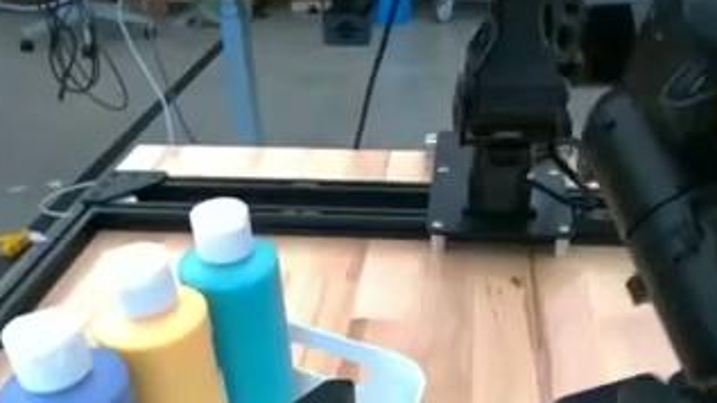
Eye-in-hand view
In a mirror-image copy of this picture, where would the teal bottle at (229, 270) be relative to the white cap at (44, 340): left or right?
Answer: left
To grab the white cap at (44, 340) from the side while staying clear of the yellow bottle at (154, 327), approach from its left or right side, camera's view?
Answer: left
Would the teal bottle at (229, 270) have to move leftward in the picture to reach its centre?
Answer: no
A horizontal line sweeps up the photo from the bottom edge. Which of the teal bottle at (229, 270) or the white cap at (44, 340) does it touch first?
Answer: the white cap
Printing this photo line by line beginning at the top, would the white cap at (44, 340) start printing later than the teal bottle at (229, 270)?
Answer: yes
